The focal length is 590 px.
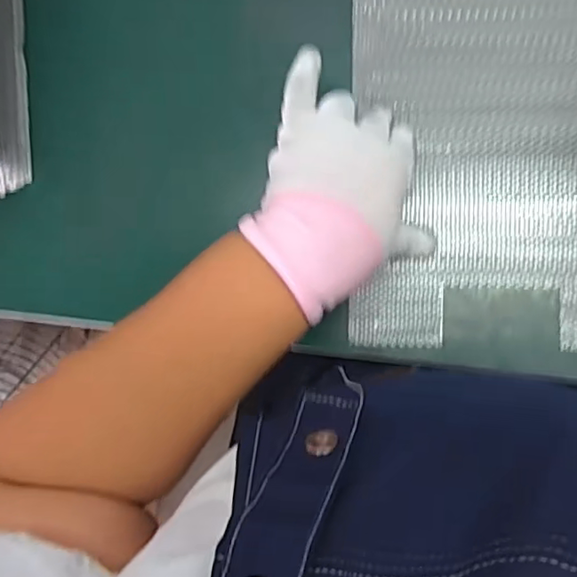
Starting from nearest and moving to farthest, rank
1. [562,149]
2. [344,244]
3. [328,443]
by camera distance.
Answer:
[328,443]
[344,244]
[562,149]

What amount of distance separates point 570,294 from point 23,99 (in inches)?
16.74

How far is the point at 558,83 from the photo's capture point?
14.97 inches

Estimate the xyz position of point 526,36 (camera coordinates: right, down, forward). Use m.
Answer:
(0.162, -0.172, 0.384)

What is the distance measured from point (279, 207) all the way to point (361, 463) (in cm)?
13.7

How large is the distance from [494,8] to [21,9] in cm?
35.9

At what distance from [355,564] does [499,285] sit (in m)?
0.238

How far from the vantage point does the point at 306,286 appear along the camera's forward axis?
11.86 inches

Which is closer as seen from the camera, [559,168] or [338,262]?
[338,262]

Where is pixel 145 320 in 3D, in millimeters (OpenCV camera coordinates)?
(-77, 17, 326)

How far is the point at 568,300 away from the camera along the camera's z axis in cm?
37.7

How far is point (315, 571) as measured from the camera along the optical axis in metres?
0.203

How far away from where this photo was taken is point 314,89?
0.352 meters

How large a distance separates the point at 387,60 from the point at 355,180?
129 mm

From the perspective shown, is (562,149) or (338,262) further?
(562,149)

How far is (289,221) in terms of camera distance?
29.9 centimetres

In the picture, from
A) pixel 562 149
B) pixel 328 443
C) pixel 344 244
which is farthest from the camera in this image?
pixel 562 149

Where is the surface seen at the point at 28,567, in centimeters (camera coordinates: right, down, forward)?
(-9.4, 10.1, 22.4)

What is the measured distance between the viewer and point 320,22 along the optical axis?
1.370ft

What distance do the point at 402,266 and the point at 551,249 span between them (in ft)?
0.326

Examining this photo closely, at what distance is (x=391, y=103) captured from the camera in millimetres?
402

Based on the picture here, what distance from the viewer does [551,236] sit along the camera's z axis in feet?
1.254

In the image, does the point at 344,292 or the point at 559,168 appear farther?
the point at 559,168
